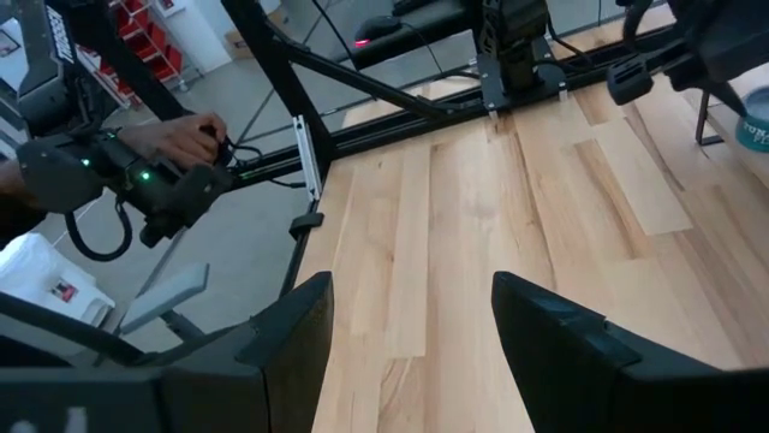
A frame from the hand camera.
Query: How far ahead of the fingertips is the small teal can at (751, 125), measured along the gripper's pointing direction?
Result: 10.5 in
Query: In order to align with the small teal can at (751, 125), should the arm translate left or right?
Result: right
